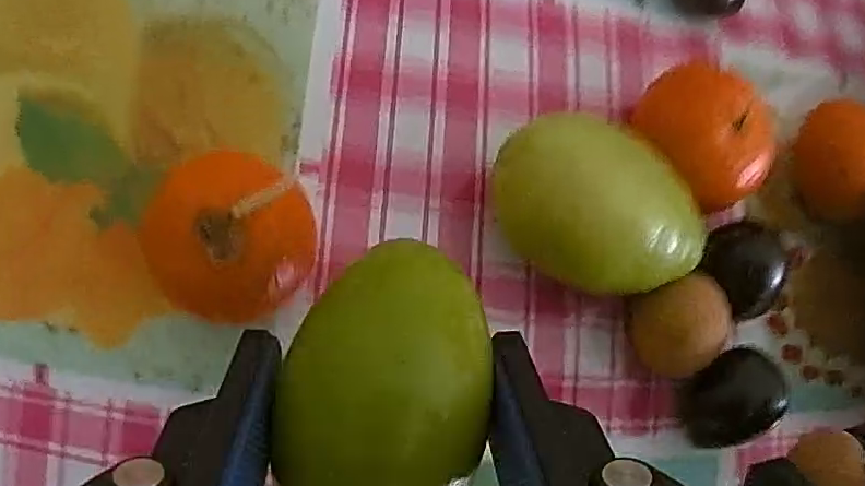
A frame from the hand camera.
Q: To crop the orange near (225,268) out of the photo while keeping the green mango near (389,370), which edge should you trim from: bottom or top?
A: top
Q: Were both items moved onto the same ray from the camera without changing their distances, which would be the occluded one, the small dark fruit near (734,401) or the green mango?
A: the small dark fruit
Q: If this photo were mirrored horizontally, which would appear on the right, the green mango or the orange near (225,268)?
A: the orange
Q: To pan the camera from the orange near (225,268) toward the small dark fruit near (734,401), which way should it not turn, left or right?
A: left
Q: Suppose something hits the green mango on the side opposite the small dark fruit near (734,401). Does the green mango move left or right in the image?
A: right
